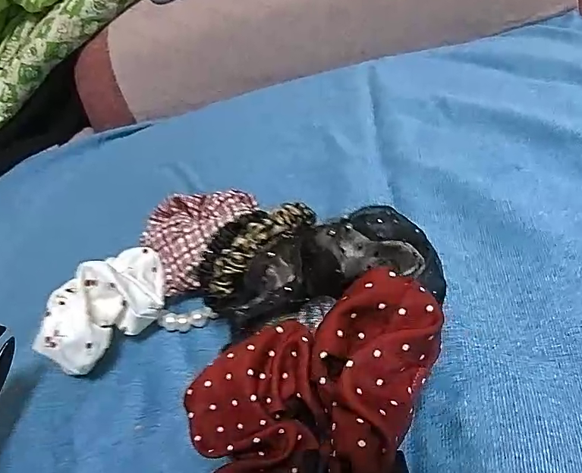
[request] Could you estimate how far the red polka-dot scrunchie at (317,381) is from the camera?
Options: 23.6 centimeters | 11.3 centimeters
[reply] 11.3 centimeters
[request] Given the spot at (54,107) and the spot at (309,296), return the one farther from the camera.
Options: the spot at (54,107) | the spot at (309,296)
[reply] the spot at (54,107)
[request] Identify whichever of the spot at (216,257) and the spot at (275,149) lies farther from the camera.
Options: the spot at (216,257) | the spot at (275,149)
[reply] the spot at (275,149)
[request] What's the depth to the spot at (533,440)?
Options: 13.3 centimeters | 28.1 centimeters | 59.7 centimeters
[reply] 13.3 centimeters
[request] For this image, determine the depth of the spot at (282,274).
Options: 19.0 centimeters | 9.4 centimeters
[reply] 19.0 centimeters
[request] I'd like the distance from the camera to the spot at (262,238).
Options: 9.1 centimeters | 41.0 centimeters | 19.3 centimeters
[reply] 19.3 centimeters
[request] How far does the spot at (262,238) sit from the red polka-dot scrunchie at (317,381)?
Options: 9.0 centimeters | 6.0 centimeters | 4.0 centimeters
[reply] 9.0 centimeters
